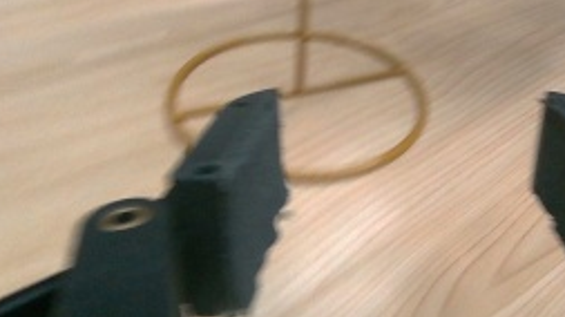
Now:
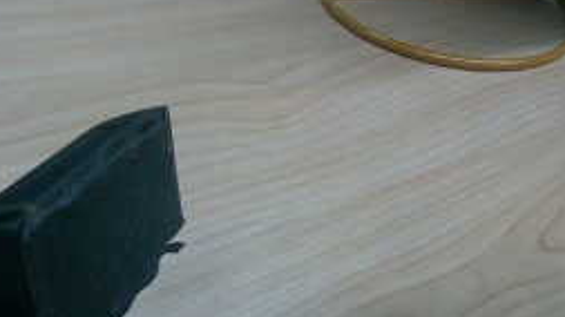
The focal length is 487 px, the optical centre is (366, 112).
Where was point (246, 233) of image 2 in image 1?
out of view
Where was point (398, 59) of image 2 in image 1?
hidden
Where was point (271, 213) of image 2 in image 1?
out of view
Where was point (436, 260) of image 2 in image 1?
out of view
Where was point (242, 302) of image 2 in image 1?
out of view
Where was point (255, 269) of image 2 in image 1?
out of view
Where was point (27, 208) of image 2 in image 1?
on the gripper
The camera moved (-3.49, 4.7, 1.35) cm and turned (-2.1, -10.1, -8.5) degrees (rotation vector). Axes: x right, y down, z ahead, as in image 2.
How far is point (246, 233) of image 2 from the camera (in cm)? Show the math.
Same point in image 1: out of view, so can't triangulate
Depth ≈ 15.3 cm
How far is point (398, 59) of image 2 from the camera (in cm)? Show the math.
Same point in image 1: hidden, so can't triangulate
Depth ≈ 24.1 cm
